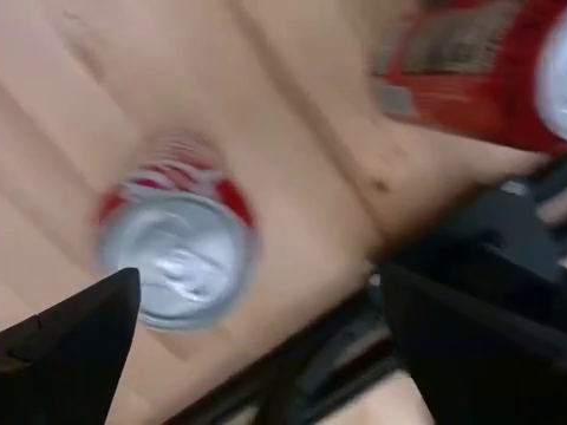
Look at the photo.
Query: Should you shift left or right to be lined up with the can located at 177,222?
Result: Left
